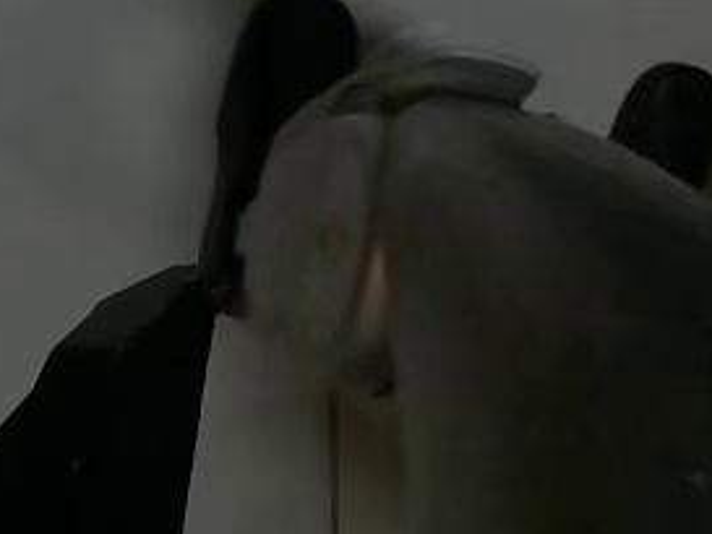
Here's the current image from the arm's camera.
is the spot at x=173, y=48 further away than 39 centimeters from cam yep
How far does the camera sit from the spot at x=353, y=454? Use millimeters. about 687 millimeters
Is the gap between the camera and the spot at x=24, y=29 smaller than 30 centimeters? nope
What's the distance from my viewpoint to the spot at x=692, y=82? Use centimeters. about 60.5 centimeters
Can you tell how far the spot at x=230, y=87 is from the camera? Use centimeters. about 58.9 centimeters
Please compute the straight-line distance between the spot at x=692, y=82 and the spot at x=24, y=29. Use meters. about 0.371 meters
